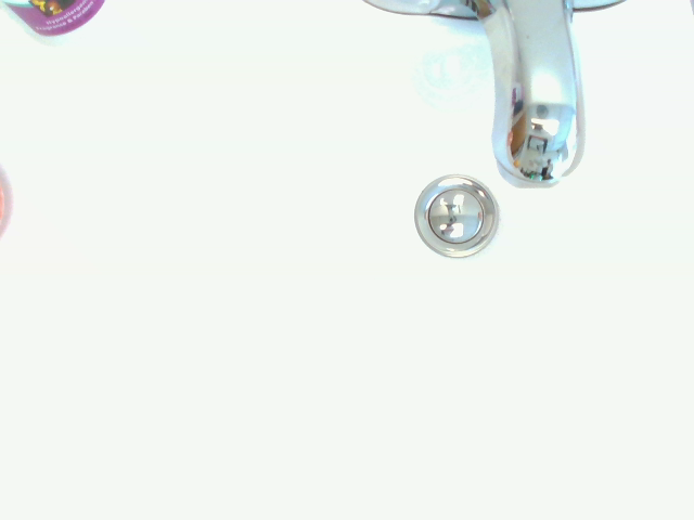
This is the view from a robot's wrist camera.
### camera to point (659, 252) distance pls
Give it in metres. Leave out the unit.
0.47

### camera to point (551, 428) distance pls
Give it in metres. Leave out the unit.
0.47

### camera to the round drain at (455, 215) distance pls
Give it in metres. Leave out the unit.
0.48

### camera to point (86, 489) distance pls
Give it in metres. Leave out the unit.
0.48

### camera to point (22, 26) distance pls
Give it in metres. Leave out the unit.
0.51

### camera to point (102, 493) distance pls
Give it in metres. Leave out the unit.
0.48

